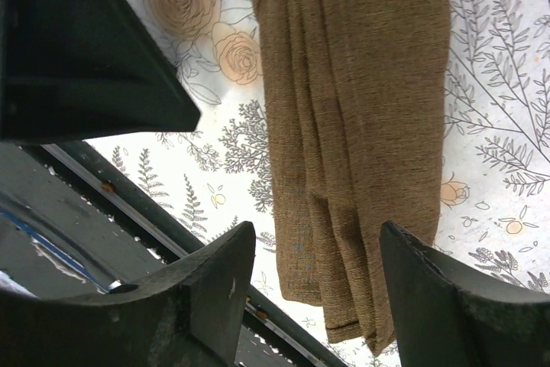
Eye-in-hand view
Which way must you shift to be aligned with the brown napkin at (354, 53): left or right? Use a full sentence. The side of the gripper that the brown napkin is on is the right.
Is the brown napkin still farther away than 150 millimeters along the line the tool tip is pointing? no
